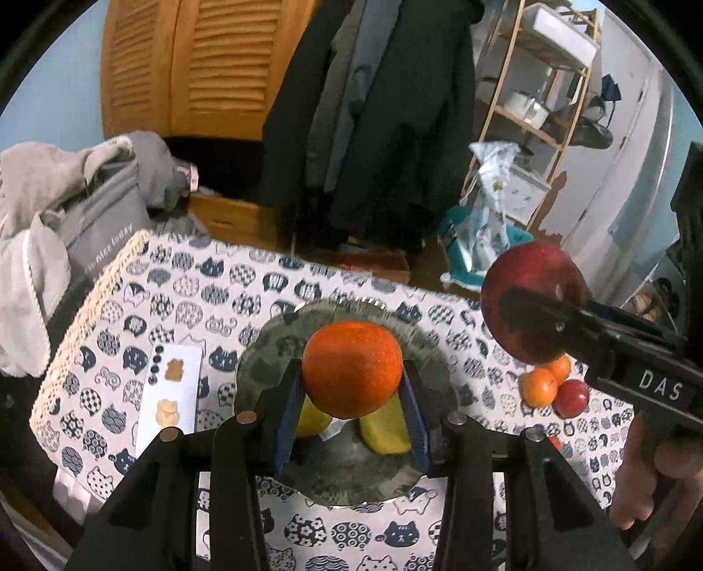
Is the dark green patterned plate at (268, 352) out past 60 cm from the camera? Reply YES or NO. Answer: NO
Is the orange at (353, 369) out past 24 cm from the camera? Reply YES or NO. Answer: NO
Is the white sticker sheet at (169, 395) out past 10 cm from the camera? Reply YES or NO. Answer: YES
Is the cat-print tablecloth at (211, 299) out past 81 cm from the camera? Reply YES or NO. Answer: NO
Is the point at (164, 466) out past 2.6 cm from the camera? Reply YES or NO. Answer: YES
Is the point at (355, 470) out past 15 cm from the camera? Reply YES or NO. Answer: YES
